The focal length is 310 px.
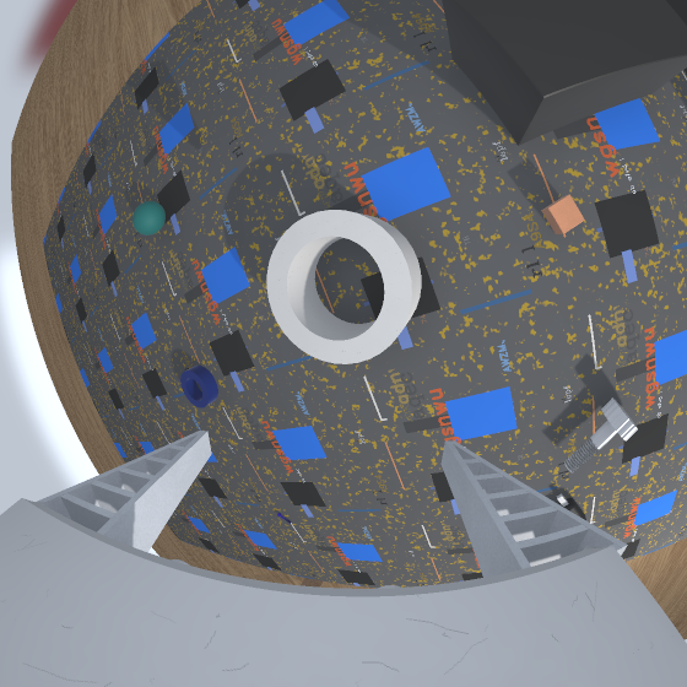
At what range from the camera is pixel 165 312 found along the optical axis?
1.211 ft

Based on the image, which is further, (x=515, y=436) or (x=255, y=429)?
(x=255, y=429)

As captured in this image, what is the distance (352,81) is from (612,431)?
1.215ft

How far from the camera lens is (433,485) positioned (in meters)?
0.297

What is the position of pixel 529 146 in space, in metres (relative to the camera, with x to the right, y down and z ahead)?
(0.140, -0.148, 0.171)

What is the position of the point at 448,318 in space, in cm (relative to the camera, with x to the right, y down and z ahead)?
(8.5, -2.0, 24.0)

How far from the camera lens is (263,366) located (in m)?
0.329

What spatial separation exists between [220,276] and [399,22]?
314 mm

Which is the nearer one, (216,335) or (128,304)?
(216,335)

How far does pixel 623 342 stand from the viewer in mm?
185

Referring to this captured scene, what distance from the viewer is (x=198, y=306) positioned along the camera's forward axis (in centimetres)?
34.0

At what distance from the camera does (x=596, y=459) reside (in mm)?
219

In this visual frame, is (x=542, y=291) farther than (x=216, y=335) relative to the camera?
No

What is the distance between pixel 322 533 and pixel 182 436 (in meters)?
0.272

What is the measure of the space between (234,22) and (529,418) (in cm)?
52.7

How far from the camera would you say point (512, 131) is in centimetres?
16.6

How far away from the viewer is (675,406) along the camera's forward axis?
6.71 inches
